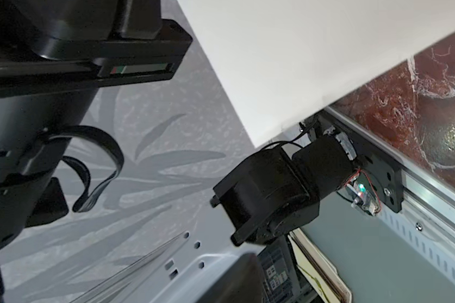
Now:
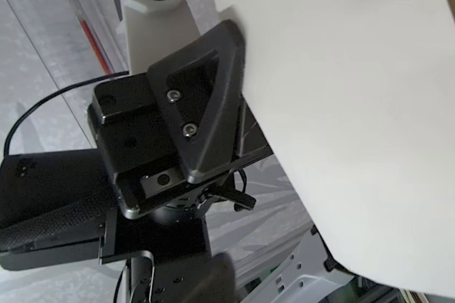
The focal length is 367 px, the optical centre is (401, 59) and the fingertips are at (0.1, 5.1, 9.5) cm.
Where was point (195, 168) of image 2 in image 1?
[59, 18]
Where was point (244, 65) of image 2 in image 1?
out of view
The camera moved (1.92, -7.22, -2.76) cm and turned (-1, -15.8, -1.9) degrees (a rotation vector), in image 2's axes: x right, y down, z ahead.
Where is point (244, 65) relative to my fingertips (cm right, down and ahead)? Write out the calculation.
Match in image 1: out of view, so can't triangulate
Depth by eye ≈ 18.2 cm
Right of the camera = (x - centre x) * depth / focal length = (244 - 401) * 18.2 / 367 = -7.8 cm
Down from the camera = (y - centre y) * depth / focal length = (65 - 59) * 18.2 / 367 = 0.3 cm
From the fingertips = (right, down, depth) - fingertips = (-7.8, 0.3, 18.2) - (0.1, 5.1, 9.5) = (-7.9, -4.8, 8.7) cm
Between the fingers? no
